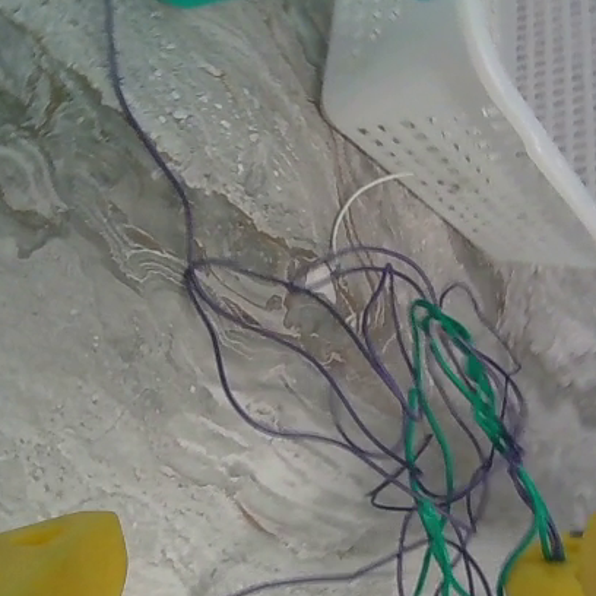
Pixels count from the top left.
How far above or below the gripper's pointing line is the white basket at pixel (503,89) in the wrist camera image (inches)?
Go 2.4 inches up.
Is the white basket right of the gripper or left of it?
Should be right.
Would the white basket remain out ahead of the end effector after it moves 10 inches forward? (yes/no)
No.
